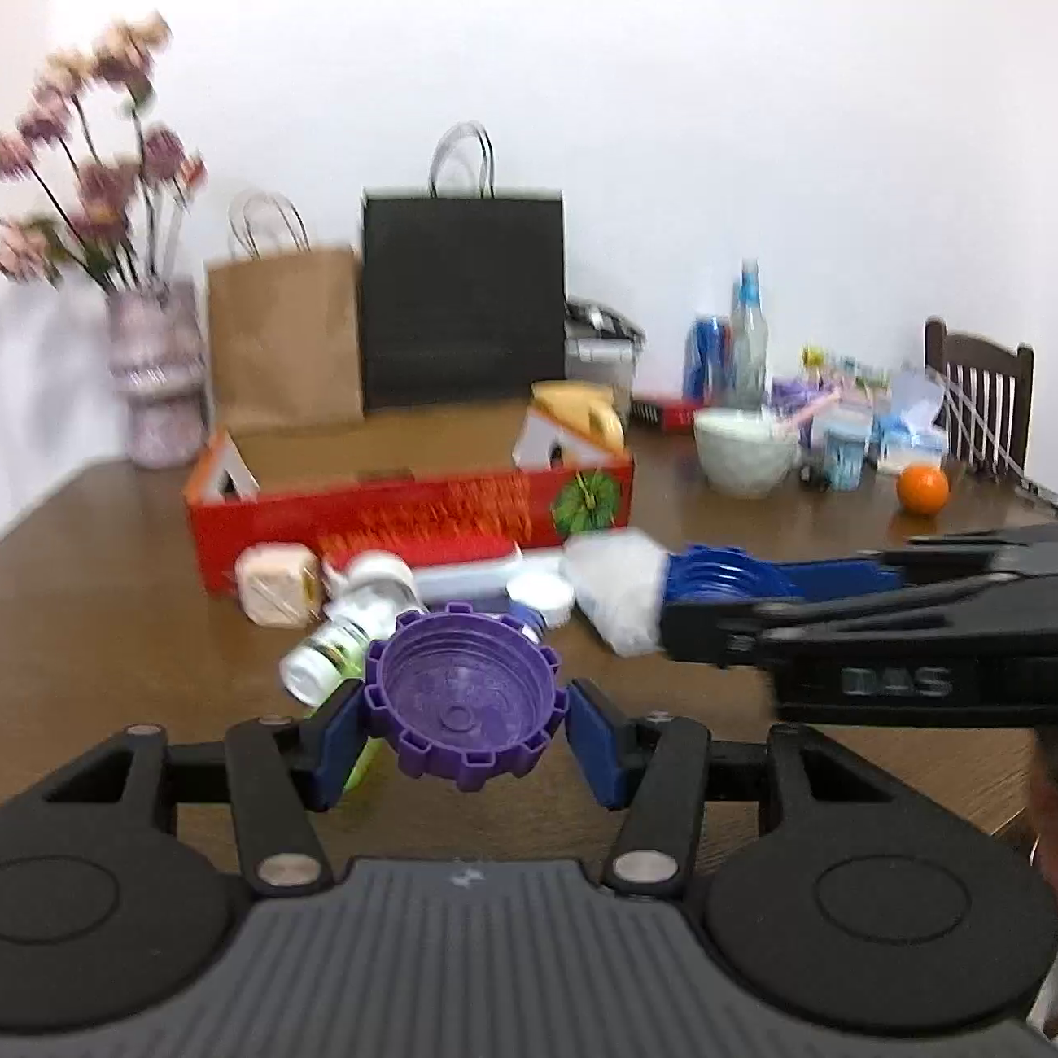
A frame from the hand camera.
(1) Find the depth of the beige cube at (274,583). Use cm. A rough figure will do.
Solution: 35 cm
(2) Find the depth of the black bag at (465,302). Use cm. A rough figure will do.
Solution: 70 cm
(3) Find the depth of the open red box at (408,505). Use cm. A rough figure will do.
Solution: 41 cm
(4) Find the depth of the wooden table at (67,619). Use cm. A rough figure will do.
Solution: 37 cm
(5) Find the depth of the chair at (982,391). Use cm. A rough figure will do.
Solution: 89 cm
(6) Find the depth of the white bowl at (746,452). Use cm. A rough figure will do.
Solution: 55 cm
